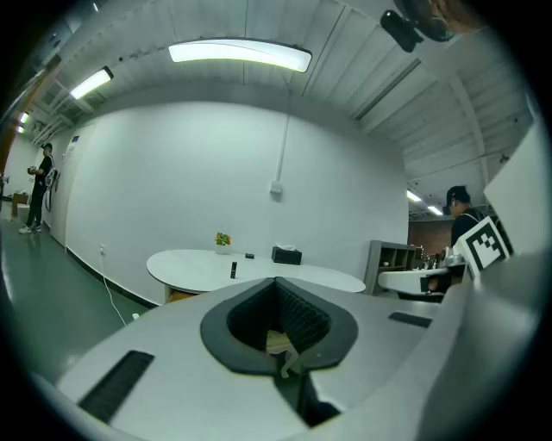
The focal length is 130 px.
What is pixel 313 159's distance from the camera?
44.93 inches

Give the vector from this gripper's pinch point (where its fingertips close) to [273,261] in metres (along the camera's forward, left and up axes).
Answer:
(0.795, 0.012, -0.262)

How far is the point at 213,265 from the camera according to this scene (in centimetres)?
61.1

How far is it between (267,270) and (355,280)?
55.0 cm

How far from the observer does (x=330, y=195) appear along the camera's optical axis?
1152mm

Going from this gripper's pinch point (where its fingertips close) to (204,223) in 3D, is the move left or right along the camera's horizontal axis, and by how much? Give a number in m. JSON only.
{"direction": "left", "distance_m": 0.548}

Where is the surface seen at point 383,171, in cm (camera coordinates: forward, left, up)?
(133.8, -141.0, 59.6)

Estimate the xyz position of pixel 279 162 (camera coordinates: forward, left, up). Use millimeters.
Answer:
(1075, -40, 483)

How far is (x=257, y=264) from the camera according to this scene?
788mm

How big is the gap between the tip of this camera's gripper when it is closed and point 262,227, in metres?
0.915

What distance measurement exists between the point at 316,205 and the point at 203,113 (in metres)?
1.410

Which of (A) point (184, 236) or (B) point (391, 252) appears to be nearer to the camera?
(A) point (184, 236)

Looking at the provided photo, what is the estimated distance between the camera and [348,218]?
1.178m

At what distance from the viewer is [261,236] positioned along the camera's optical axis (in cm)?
101.3

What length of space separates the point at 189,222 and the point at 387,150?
8.455 feet

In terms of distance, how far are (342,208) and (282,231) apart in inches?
25.22

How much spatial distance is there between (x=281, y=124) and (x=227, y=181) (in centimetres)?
77.3

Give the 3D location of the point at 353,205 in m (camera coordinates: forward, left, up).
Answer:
(1.197, -0.800, 0.126)

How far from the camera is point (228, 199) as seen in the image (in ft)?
3.226

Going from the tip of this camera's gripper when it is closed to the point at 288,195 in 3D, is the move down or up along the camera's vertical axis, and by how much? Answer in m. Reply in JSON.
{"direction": "up", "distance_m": 0.237}

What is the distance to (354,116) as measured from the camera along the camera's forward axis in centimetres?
129.0

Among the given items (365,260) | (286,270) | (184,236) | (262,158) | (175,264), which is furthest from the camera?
(365,260)

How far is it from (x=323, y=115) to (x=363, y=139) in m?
0.608

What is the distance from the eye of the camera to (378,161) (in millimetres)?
1332

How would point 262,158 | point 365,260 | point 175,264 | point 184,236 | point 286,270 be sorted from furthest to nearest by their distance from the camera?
point 365,260, point 262,158, point 184,236, point 286,270, point 175,264

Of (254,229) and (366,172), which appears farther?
(366,172)
